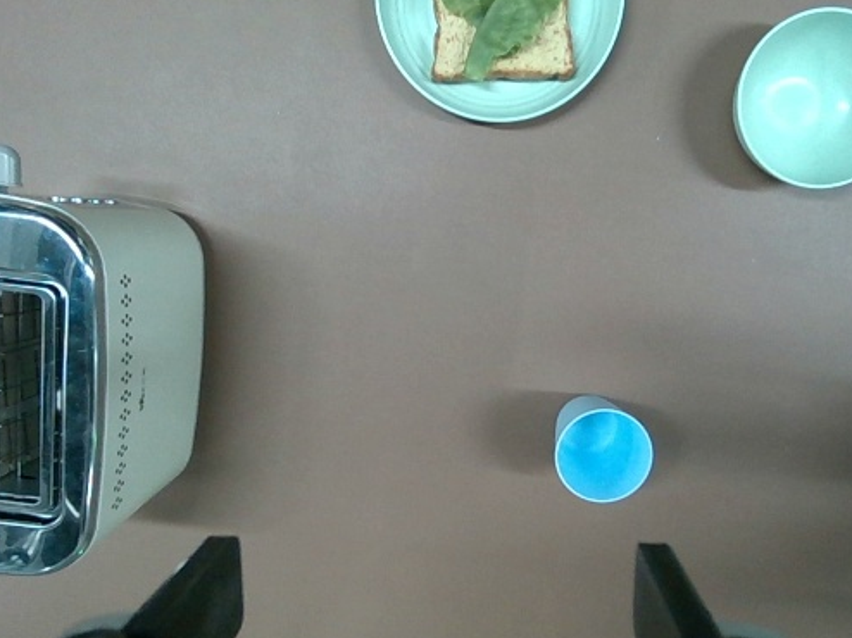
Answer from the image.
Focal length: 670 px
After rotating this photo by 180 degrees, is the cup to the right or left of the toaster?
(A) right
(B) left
B
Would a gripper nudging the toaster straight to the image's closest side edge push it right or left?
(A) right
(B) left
B
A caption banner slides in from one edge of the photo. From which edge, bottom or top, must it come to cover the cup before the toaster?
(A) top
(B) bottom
B
